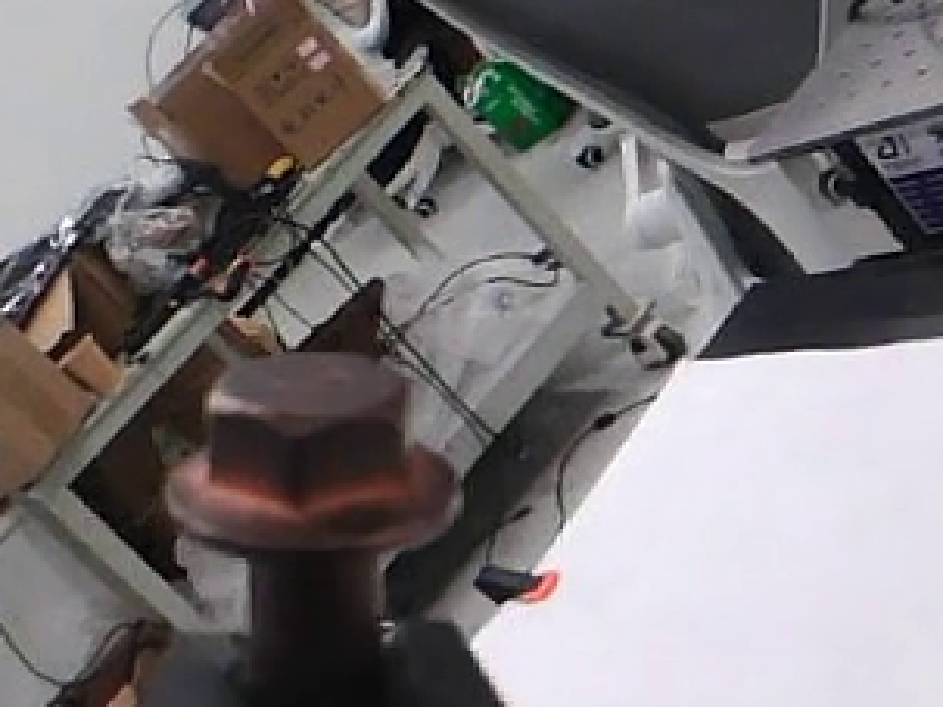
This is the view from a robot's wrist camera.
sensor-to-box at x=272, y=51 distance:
2.78 m.
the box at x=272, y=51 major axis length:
0.31 m.
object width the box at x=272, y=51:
0.20 m.
